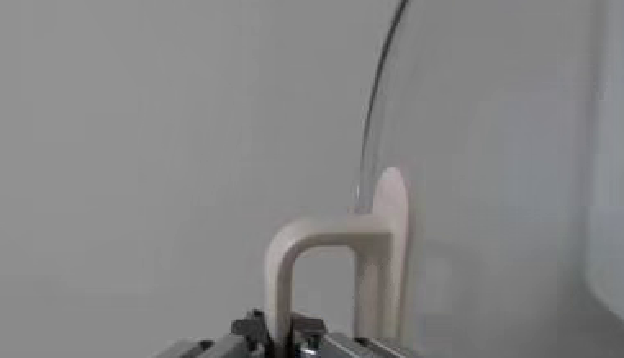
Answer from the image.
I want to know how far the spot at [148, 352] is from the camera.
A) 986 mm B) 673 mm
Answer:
B) 673 mm
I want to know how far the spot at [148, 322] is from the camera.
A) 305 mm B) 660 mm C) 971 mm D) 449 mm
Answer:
B) 660 mm
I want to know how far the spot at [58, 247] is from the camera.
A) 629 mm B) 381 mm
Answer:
A) 629 mm
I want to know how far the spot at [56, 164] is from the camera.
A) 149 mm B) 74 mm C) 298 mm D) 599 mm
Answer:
D) 599 mm
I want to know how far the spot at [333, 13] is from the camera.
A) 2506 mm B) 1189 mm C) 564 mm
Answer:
C) 564 mm
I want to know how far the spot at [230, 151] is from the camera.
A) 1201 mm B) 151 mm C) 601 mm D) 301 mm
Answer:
C) 601 mm
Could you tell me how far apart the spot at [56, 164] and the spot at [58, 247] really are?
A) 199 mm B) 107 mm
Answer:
B) 107 mm
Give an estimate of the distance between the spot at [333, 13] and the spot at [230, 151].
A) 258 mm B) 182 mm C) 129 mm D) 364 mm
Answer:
B) 182 mm
